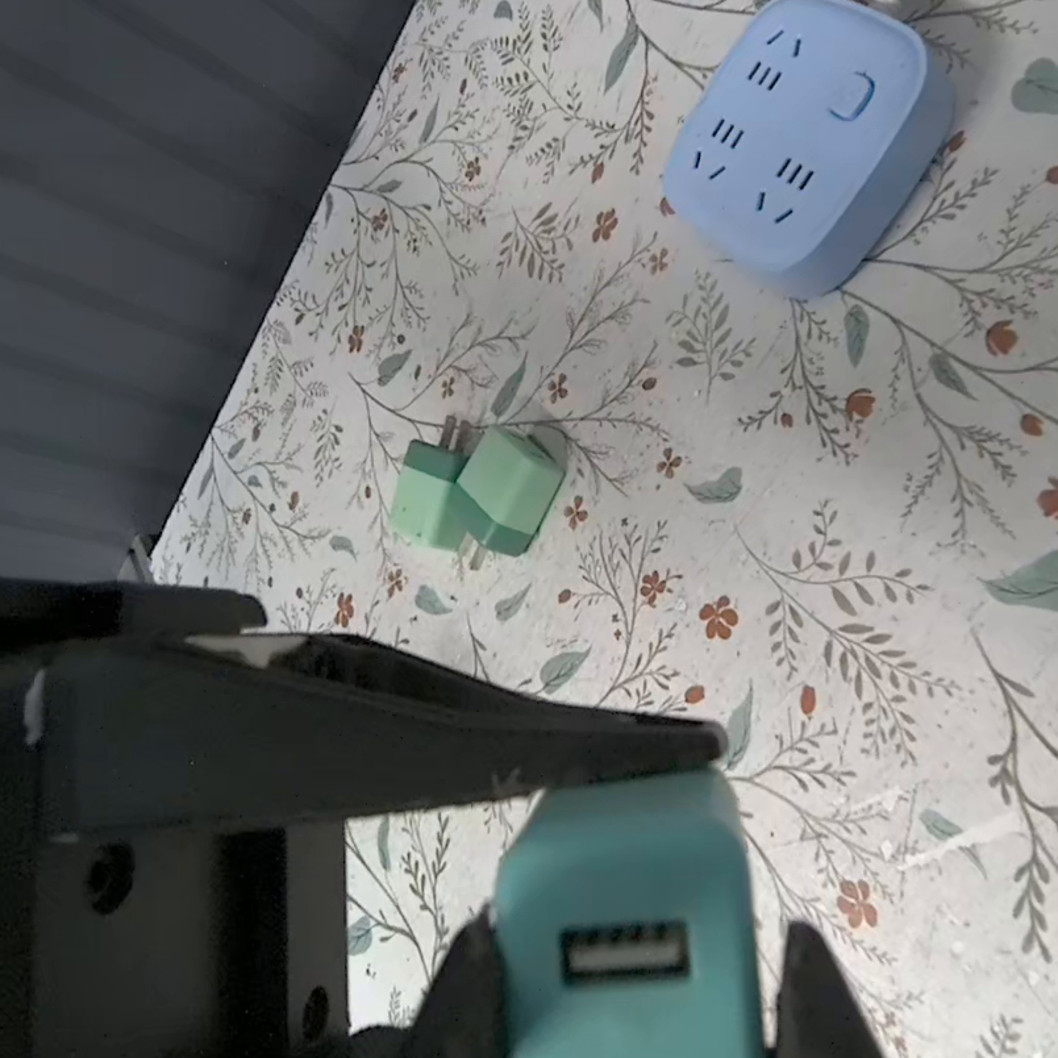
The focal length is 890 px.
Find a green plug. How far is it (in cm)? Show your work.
Pixel: (512, 475)
Edges: (476, 542), (531, 440)
Span in the image = sqrt((531 - 476)^2 + (542 - 440)^2) = 116 px
True span: about 5.1 cm
Distance = focal length * true span / span in the image = 890 * 5.1 / 116 = 39.1 cm
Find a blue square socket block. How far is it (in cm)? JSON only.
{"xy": [811, 136], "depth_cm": 33.3}
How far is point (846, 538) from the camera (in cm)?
32.0
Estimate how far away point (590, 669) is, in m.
0.381
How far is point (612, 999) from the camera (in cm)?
8.2
